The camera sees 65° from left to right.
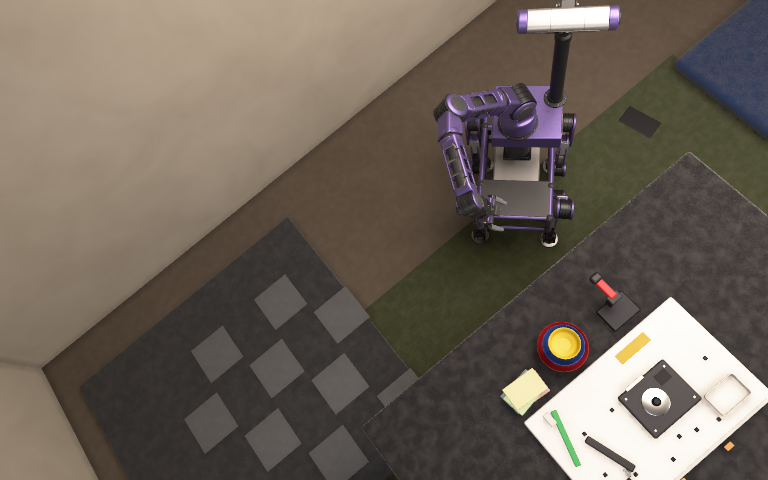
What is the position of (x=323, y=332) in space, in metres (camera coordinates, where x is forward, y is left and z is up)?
(3.196, 0.320, -0.489)

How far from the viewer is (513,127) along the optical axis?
7.574 feet

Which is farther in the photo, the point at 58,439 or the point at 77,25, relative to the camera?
the point at 58,439

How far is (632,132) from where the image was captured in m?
3.224

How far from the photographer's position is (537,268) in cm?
309.6

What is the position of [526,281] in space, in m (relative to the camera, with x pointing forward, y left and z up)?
(3.086, -0.727, -0.212)

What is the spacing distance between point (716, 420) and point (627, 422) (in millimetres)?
290

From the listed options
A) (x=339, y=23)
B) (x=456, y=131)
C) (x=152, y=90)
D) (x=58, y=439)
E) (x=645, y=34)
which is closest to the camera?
(x=456, y=131)

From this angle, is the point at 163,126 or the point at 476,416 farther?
the point at 163,126

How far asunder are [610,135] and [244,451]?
253.2 cm

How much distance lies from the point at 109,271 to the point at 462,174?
7.199 feet

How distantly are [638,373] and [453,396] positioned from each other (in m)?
0.671

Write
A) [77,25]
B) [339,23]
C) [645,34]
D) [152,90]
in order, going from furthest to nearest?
[645,34] → [339,23] → [152,90] → [77,25]

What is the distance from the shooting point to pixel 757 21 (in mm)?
3205

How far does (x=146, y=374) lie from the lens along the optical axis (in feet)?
10.887

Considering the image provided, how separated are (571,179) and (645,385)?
1.359 meters

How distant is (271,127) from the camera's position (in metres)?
3.195

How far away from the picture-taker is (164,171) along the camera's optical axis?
9.600ft

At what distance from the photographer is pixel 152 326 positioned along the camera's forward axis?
3.427 m

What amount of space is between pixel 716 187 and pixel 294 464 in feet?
7.478

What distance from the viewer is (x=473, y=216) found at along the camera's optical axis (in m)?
1.933

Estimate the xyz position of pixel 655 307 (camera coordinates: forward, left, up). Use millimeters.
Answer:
(2247, -1009, -251)

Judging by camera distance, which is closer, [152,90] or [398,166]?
[152,90]
